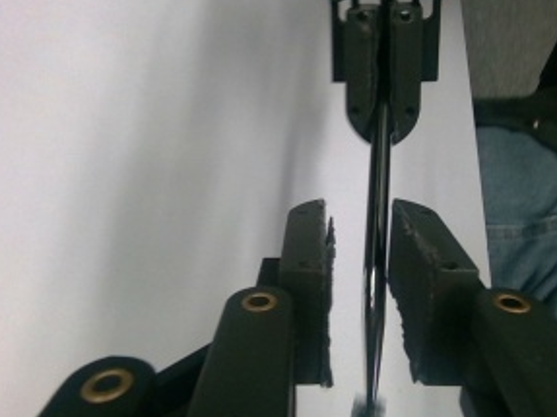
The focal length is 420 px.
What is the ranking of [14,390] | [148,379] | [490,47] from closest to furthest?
1. [148,379]
2. [14,390]
3. [490,47]

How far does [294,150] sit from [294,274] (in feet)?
0.48

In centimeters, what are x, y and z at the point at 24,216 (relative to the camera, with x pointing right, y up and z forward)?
(-12.1, -0.4, 21.5)

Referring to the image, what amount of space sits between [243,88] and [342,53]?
126 millimetres

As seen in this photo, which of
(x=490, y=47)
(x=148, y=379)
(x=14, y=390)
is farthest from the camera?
(x=490, y=47)

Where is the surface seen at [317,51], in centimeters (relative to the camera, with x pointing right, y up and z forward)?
(2.3, 8.9, 23.9)

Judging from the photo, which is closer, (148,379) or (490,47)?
(148,379)

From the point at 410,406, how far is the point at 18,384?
167mm

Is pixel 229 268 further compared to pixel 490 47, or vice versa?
pixel 490 47

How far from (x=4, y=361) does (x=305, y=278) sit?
17.5cm

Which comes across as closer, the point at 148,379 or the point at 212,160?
the point at 148,379

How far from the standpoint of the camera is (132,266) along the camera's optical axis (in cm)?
20.3

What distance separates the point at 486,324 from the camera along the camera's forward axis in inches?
2.55

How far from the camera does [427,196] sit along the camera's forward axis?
20.6 centimetres

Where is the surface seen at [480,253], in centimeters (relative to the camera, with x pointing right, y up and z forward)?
(9.8, -2.2, 19.6)

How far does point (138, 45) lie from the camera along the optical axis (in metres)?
0.25

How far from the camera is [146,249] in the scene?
20.6cm

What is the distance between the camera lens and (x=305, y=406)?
179 millimetres

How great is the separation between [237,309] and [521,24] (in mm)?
1178

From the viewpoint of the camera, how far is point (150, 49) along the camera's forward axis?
0.802ft

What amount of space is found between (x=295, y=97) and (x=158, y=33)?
3.51 inches

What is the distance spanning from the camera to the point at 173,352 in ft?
0.62

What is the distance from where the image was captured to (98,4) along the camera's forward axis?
25.7 centimetres
